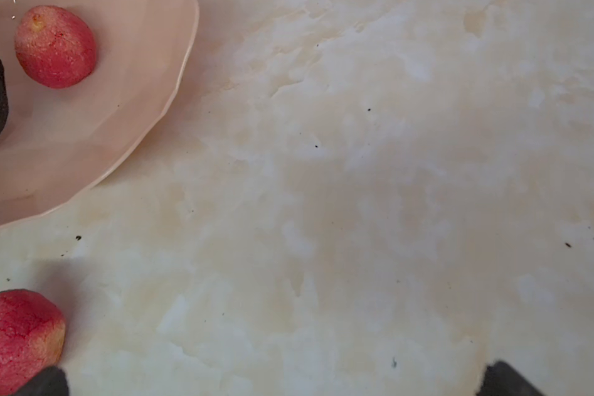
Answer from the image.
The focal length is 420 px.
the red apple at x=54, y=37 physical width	0.054 meters.
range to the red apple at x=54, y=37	0.306 meters.
